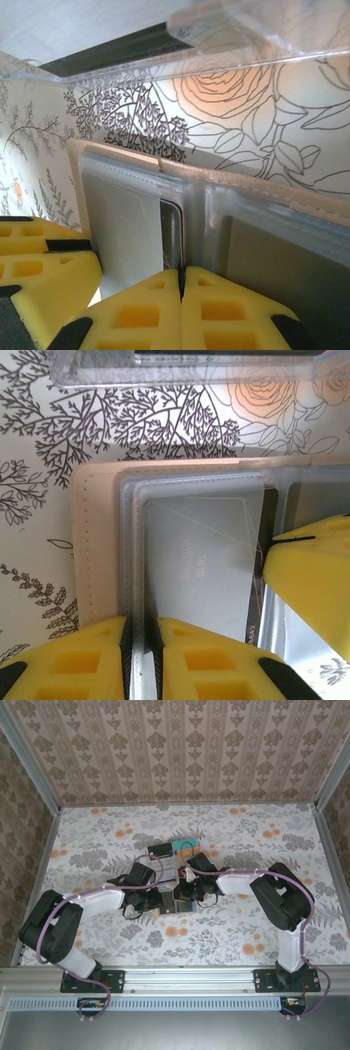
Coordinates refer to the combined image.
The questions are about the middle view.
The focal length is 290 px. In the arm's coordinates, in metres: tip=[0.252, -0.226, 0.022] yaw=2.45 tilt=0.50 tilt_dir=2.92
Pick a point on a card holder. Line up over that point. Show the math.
Card holder: pixel (92, 540)
Spot straight below the gripper: (143, 629)
Offset right in the picture: about -0.015 m
Offset up in the picture: about 0.033 m
Picture right, in the arm's axes = (cos(yaw), sin(yaw)) = (cos(2.45), sin(2.45)) = (-0.770, 0.638)
Picture up, in the arm's axes = (-sin(yaw), cos(yaw)) = (-0.638, -0.770)
Move = offset right * picture right + offset up * picture up = -0.015 * (-0.770, 0.638) + 0.033 * (-0.638, -0.770) = (-0.010, -0.035) m
Goal = tip + move = (0.252, -0.226) + (-0.010, -0.035) = (0.242, -0.261) m
Distance to move = sqrt((-0.010)^2 + (-0.035)^2) = 0.036 m
Already lined up (within 0.02 m)? 0.036 >= 0.02, so no
